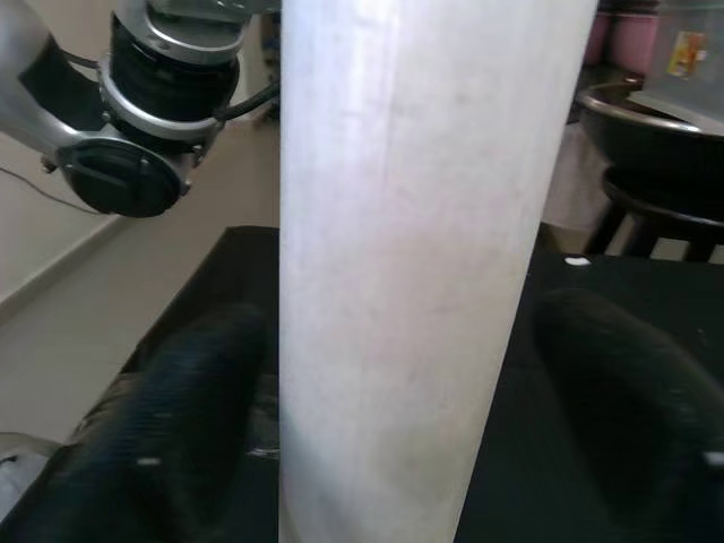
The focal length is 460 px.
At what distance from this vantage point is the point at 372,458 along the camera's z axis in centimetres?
7.3

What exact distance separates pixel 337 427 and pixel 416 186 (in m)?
0.041

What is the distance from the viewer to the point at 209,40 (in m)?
0.237

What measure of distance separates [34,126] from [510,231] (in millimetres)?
317

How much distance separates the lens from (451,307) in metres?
0.063

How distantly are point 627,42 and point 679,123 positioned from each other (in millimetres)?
344

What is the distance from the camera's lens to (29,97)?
0.268 meters

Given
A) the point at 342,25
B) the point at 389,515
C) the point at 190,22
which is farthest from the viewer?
the point at 190,22

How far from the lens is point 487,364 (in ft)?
0.233

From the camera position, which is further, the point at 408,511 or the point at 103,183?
the point at 103,183

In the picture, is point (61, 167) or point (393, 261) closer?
point (393, 261)

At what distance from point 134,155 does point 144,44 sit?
78 mm

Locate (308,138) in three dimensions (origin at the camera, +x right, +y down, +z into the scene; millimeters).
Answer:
(-7, -17, 61)

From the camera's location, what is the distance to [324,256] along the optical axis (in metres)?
0.064

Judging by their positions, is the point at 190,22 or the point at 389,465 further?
the point at 190,22

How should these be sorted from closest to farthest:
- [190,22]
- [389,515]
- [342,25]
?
[342,25]
[389,515]
[190,22]

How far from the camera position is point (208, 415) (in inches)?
2.68

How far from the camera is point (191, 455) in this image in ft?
0.206

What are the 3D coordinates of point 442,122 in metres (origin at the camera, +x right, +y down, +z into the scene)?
(0.010, -0.017, 0.054)

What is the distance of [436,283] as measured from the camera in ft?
0.200

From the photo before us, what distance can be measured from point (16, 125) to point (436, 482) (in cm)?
32.1

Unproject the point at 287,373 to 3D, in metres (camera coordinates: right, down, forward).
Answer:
(-0.013, 0.018, 0.079)

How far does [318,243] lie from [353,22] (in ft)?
0.092
